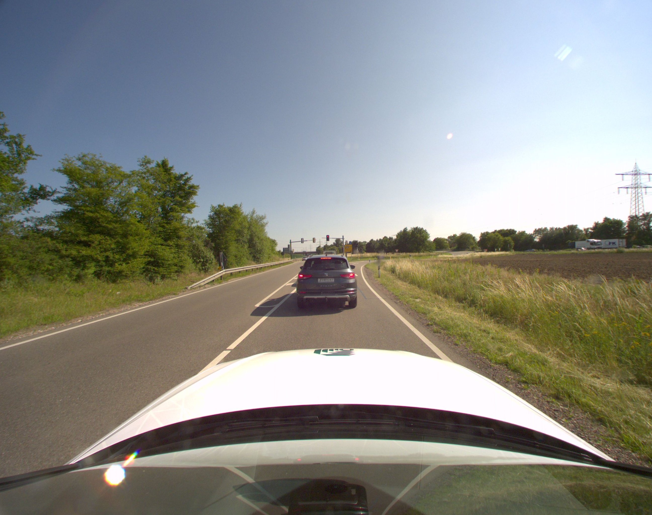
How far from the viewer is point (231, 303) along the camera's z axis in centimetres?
834

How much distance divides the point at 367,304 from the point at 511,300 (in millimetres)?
3723

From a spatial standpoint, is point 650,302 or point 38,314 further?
point 38,314

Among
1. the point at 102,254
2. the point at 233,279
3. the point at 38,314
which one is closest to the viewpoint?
the point at 38,314

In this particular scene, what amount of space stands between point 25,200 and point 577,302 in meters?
19.3

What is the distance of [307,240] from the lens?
68513mm

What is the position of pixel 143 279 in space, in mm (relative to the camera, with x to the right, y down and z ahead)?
(-9916, 1212, 12940)

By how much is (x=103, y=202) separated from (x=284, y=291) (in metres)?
9.78

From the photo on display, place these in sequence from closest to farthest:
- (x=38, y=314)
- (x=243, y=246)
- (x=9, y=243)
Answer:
(x=38, y=314)
(x=9, y=243)
(x=243, y=246)

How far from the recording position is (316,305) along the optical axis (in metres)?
7.36

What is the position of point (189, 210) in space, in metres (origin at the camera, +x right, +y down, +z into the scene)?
(-9.89, -3.12, 17.09)

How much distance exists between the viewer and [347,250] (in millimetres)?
55871

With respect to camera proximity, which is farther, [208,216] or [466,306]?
[208,216]

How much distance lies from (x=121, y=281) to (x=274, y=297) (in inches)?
322

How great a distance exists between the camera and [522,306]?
6.01m

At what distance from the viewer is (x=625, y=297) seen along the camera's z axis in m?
4.66

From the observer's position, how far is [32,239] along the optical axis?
31.9ft

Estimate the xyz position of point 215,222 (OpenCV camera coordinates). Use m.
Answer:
(-11.43, -3.33, 24.31)

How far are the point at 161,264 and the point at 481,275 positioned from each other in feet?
54.0

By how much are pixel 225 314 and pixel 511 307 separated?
7.50m

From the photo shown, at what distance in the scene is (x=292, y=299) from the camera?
8775 mm

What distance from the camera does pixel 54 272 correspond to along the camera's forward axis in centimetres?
925

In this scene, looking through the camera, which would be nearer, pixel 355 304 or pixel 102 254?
pixel 355 304
